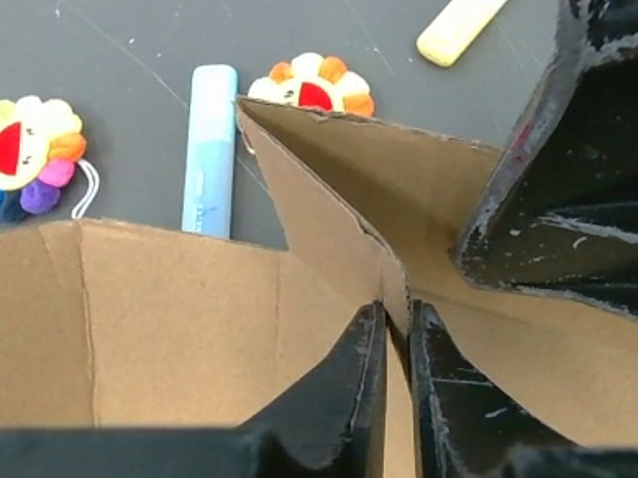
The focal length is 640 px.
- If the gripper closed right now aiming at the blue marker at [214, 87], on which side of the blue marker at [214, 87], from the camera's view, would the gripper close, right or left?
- Right.
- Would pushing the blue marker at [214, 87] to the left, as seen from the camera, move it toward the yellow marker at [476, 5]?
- No.
